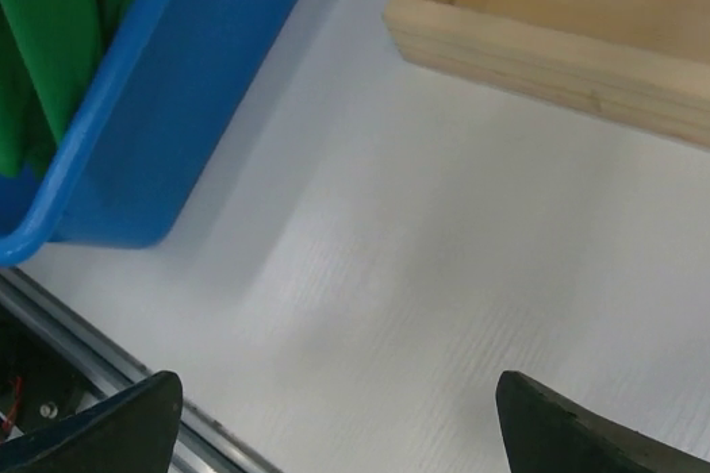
Would the blue bin near [181, 62] be on the right or left hand side of a person facing the camera head-on? -> right
If the photo were flipped horizontally, which side would the blue bin near [181, 62] be on, right or left? -> right
